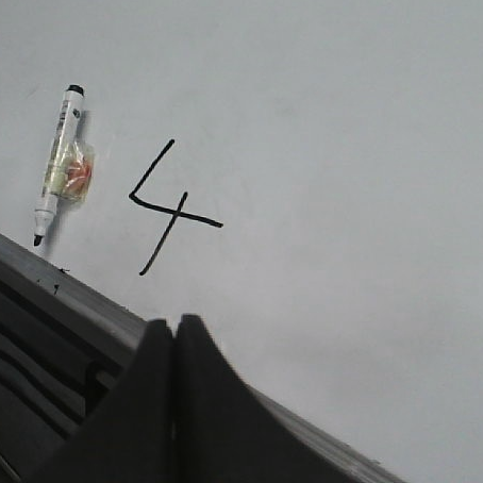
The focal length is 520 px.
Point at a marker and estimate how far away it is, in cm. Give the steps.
Location: (60, 157)
Endpoints: (38, 245), (78, 86)
Size in the image = √((78 − 38)² + (245 − 86)²) = 164 px
True size ≈ 13.2 cm
Distance = focal length × true size ÷ size in the image = 520 × 13.2 ÷ 164 = 41.9 cm
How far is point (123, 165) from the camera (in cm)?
38.6
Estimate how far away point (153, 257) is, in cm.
33.9
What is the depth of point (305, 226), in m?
0.290
